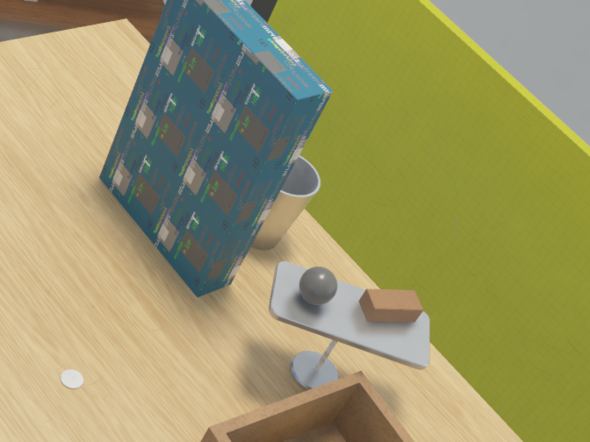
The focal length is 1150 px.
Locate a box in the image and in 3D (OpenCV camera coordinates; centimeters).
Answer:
(391,305), at (10.1, 8.9, 120.4)

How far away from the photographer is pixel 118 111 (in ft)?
4.801

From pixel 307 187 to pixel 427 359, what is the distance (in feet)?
0.909

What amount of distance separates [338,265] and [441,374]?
0.185 m

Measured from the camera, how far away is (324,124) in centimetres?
187.3

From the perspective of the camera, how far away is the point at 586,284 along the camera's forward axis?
1.613 meters

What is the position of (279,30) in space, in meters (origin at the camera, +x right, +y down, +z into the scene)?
(-0.025, -0.313, 1.885)

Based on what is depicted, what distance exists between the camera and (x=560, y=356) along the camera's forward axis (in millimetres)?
1677

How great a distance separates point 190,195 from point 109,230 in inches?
4.78

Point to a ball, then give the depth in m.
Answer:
(318, 285), 1.165 m

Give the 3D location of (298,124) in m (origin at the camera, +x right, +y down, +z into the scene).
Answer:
(0.003, -0.096, 1.139)

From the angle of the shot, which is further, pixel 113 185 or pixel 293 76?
pixel 113 185

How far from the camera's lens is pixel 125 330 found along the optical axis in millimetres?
1216

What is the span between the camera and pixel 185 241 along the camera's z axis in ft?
4.191

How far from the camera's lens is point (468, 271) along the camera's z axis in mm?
1751

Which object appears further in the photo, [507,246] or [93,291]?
[507,246]

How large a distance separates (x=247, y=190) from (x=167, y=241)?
0.160 metres

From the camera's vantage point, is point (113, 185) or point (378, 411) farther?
point (113, 185)

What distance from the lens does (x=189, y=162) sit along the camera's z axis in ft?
4.064

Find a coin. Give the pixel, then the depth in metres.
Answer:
(71, 379), 1.142 metres
